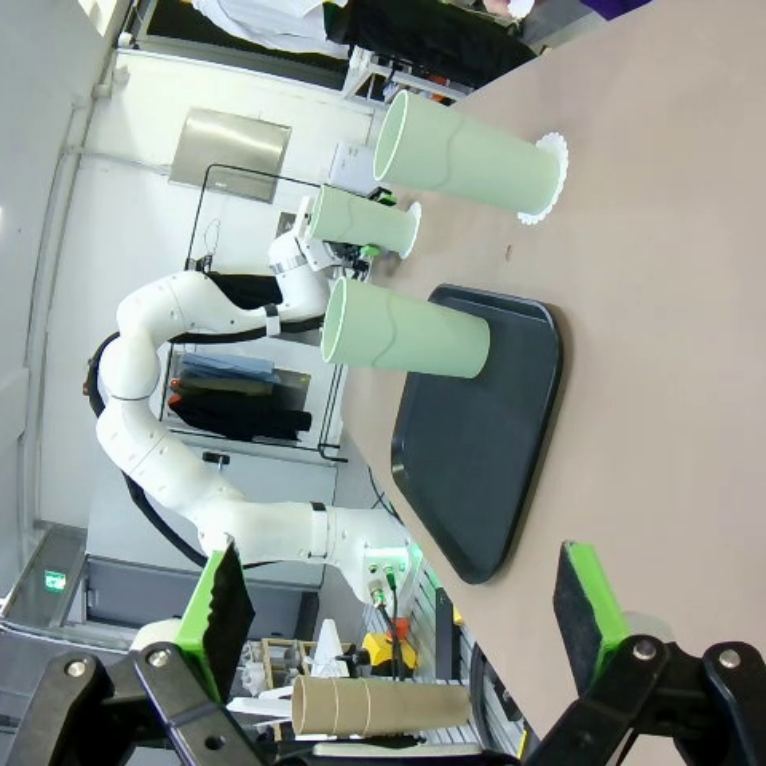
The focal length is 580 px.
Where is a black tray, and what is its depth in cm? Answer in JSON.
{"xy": [466, 446], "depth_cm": 59.3}
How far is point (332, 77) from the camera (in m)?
3.972
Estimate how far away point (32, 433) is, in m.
3.723
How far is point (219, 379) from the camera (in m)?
4.079
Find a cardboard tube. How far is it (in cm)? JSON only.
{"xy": [327, 706], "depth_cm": 69.3}
